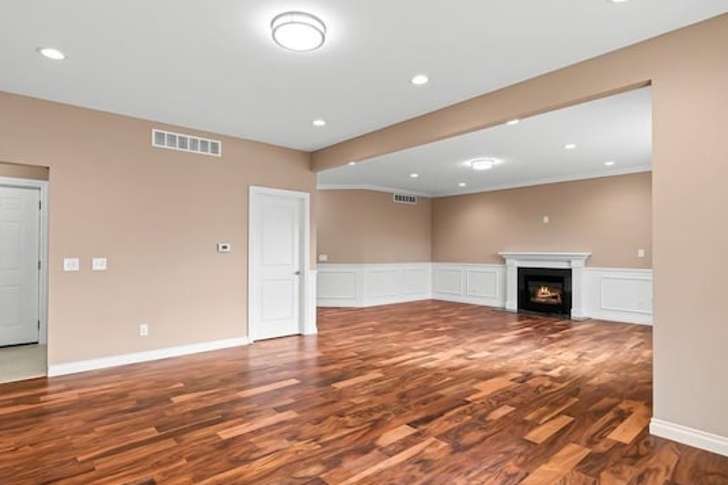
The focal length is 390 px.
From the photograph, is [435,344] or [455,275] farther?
[455,275]

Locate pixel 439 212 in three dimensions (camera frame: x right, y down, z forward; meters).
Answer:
(1.96, -0.78, 10.26)

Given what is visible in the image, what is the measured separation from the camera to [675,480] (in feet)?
7.18

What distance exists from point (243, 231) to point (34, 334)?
3174 mm

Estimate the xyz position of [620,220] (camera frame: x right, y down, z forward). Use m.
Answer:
(4.63, -0.39, 7.19)

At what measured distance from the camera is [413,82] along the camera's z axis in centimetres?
350

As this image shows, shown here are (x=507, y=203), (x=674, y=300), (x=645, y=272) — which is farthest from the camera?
(x=507, y=203)

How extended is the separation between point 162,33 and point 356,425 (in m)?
3.09

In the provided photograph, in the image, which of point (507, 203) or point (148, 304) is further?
point (507, 203)

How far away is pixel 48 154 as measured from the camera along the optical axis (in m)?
3.84

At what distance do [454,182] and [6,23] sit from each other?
743 cm

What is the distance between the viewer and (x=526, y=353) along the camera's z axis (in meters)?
4.84

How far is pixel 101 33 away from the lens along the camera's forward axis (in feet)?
8.74

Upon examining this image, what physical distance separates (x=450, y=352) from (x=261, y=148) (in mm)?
3706

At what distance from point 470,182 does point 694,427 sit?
6.49 metres

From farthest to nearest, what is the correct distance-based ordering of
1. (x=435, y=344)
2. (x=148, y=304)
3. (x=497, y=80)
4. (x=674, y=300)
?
(x=435, y=344)
(x=148, y=304)
(x=497, y=80)
(x=674, y=300)

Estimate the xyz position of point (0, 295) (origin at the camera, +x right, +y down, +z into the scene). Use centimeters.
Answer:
(-470, 69, 489)

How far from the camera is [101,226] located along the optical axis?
4132 mm

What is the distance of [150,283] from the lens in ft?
14.6

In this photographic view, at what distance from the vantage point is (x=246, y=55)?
9.79ft

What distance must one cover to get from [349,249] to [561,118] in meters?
5.40

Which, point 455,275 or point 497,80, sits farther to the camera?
point 455,275

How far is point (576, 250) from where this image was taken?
7.75 m
